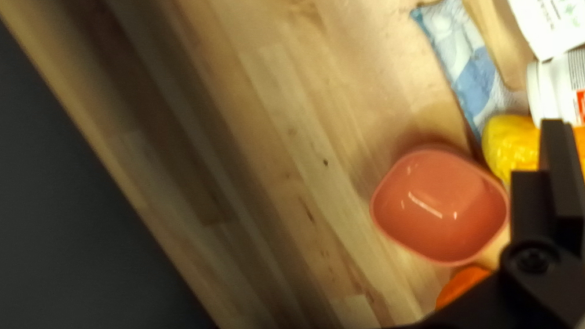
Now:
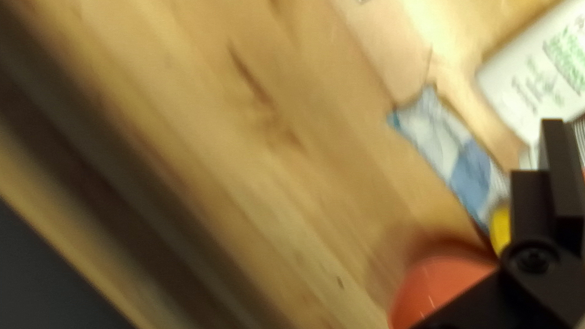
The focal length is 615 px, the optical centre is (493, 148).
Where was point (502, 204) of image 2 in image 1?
[497, 114]
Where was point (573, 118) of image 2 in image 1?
[583, 41]
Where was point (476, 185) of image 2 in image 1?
[478, 91]
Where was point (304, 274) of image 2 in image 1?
[293, 150]
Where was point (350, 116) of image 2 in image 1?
[375, 4]
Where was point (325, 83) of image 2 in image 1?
out of view
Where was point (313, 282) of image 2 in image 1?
[301, 160]
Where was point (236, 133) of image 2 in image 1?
out of view
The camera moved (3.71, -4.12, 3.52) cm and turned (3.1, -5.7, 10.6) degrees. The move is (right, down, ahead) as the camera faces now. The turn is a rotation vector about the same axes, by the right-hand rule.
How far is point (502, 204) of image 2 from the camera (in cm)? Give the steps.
Same point in image 1: (497, 114)
Lens distortion: small
Corrected for the turn = (497, 114) rotated by (-3.1, 5.7, -10.6) degrees = (555, 141)
Disparity in y = 141 - 204 = -63 px
Pixels from centre = 141 - 148 = -7 px
Depth = (focal length * move down - pixels from centre * move ahead) / disparity = (615 * (-4.12) - (-7) * 3.52) / (-63) = (-2533.8 - (-24.64)) / (-63) = -2509.16 / (-63) = 39.8 cm
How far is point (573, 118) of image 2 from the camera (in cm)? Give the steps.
Same point in image 1: (583, 41)
Lens distortion: small
Corrected for the turn = (583, 41) rotated by (-3.1, 5.7, -10.6) degrees = (627, 53)
Disparity in y = 53 - 118 = -65 px
Pixels from centre = 53 - 148 = -95 px
Depth = (focal length * move down - pixels from centre * move ahead) / disparity = (615 * (-4.12) - (-95) * 3.52) / (-65) = (-2533.8 - (-334.4)) / (-65) = -2199.4 / (-65) = 33.8 cm
